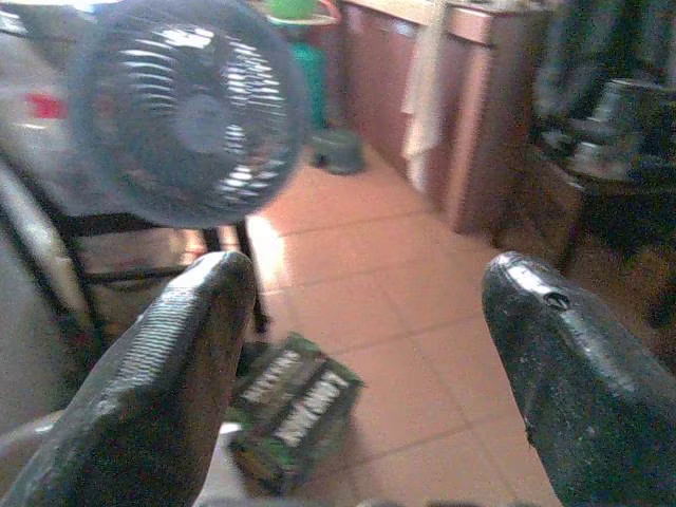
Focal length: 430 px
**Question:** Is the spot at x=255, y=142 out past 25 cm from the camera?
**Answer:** Yes.

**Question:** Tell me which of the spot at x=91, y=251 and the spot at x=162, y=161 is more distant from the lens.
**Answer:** The spot at x=91, y=251.

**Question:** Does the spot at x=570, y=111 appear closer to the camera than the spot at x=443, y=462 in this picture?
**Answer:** No.

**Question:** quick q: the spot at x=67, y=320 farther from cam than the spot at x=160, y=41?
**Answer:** Yes.

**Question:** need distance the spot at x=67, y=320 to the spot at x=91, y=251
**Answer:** 14.0 cm.

